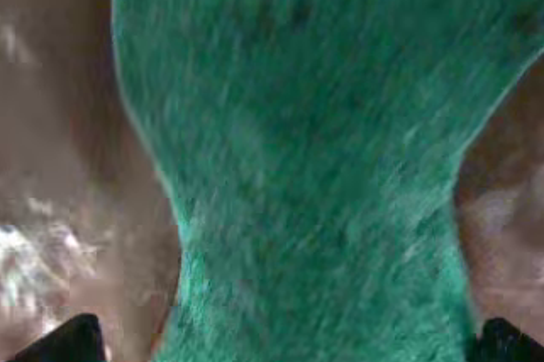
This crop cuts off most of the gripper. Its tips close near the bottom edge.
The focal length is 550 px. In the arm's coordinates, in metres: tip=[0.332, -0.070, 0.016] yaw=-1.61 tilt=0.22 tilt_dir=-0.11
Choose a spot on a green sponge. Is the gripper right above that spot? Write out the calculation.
Green sponge: pixel (312, 168)
Going straight down, the gripper lands at: (285, 318)
Offset right in the picture ≈ 0.004 m
Offset up in the picture ≈ 0.029 m
Picture right, in the arm's axes = (cos(yaw), sin(yaw)) = (cos(-1.61), sin(-1.61)) = (-0.039, -0.999)
Picture up, in the arm's axes = (-sin(yaw), cos(yaw)) = (0.999, -0.039)
Move = offset right × picture right + offset up × picture up = 0.004 × (-0.039, -0.999) + 0.029 × (0.999, -0.039) = (0.029, -0.005) m
Target = tip + move = (0.332, -0.070) + (0.029, -0.005) = (0.361, -0.075) m
Distance to move = √(0.029² + (-0.005)²) = 0.029 m
Lined up (within 0.02 m)? 0.029 ≥ 0.02, so no
